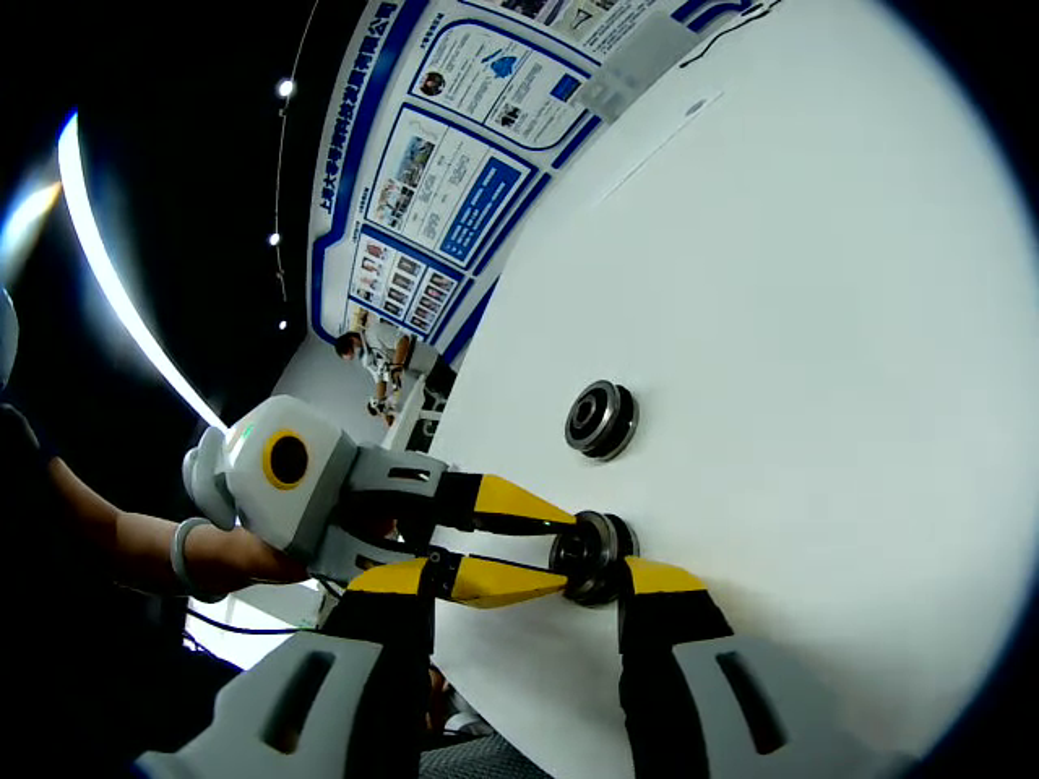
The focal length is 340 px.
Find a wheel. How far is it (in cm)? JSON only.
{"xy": [601, 416], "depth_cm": 17.2}
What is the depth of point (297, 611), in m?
2.521
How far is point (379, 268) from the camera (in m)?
2.941
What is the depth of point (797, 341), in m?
0.102
